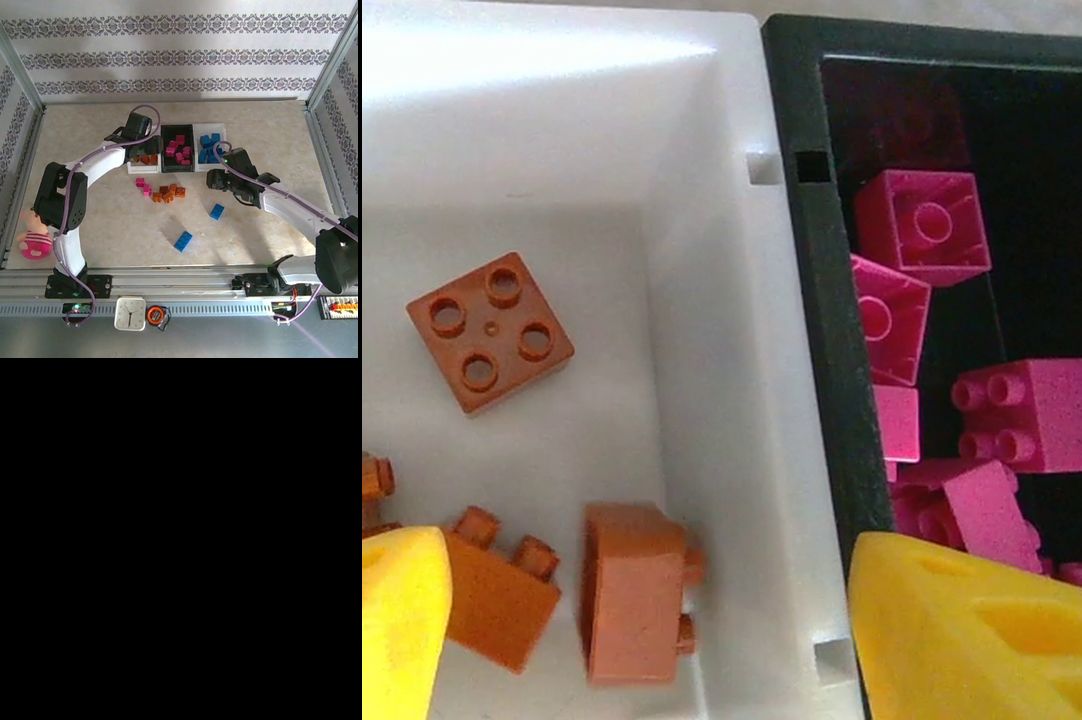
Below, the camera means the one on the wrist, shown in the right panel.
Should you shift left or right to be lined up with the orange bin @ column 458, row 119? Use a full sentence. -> Relative to my fingers, the orange bin @ column 458, row 119 is on my left.
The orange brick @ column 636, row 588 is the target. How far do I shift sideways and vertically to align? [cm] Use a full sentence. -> For the TCP to aim directly at the orange brick @ column 636, row 588, the required in-plane correction is 0 cm to the left and 5 cm down.
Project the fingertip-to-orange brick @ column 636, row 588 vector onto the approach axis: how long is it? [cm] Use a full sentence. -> Measured along the approach axis, the fingertips are short of the orange brick @ column 636, row 588 by 4 cm.
